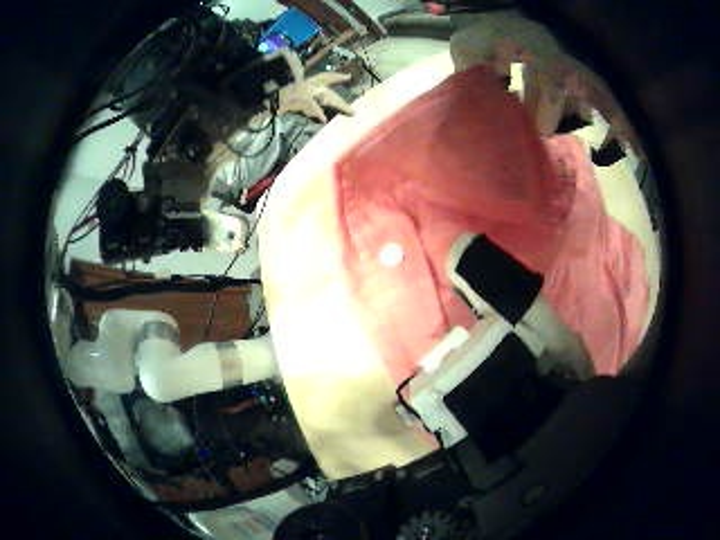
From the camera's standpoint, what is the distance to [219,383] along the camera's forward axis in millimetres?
210

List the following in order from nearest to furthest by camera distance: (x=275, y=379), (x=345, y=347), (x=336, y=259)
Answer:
(x=345, y=347)
(x=336, y=259)
(x=275, y=379)

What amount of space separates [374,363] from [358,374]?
31mm

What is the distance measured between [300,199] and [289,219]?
0.159 feet

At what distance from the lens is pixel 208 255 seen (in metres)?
1.197

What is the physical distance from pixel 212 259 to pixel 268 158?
3.320ft

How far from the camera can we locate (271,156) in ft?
2.859

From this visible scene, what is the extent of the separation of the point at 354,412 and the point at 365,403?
0.097 ft

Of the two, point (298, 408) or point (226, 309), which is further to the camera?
point (226, 309)

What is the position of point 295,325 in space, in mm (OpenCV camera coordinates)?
(-103, 105, 280)

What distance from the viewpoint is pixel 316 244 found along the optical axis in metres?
0.274

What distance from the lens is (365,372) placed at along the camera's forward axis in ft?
0.638

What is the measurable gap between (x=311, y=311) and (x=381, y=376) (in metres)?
0.142

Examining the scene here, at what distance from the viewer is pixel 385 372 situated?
180mm

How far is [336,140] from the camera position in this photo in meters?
0.292

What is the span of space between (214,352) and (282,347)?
0.431 ft

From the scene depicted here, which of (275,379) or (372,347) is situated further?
(275,379)

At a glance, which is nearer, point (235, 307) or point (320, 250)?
point (320, 250)

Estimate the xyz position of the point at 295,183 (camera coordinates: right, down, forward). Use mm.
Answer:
(-131, -184, 345)

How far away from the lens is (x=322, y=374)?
233 millimetres

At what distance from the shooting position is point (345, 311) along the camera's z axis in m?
0.224

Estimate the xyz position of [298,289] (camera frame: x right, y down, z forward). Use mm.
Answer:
(-98, 41, 287)

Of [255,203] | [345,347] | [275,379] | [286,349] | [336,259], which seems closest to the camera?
[345,347]
